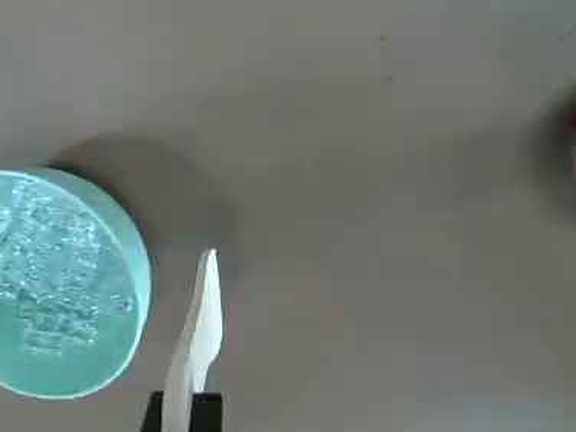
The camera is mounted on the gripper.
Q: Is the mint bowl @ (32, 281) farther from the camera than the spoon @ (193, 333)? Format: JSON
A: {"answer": true}
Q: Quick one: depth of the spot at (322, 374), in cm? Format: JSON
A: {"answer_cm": 54.2}
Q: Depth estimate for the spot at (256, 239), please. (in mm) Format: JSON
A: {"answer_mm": 506}
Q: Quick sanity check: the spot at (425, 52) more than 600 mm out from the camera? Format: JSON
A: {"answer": false}
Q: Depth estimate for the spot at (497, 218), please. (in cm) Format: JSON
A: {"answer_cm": 46.9}
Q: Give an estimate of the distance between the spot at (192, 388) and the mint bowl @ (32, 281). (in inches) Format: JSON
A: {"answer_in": 15.9}
